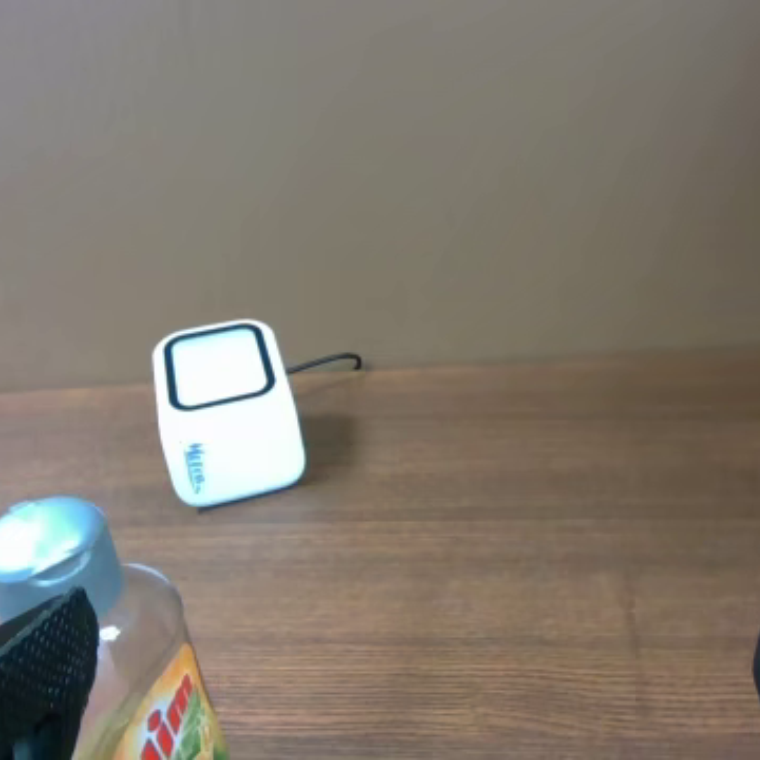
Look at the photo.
[request] In a Cartesian frame with y pointing up over the image, would subtracting the y of the white scanner from the y of the yellow bottle @ (45, 552) give a positive or negative number?
A) positive
B) negative
[reply] B)
[request] Moving straight from the camera at a steady speed, which of the white scanner or the yellow bottle @ (45, 552) would be reached sooner?
A) the yellow bottle
B) the white scanner
[reply] A)
[request] If a hook dragged the white scanner horizontally until it reached the nearer side edge of the picture, would it move right or left?
A) left
B) right
[reply] A)
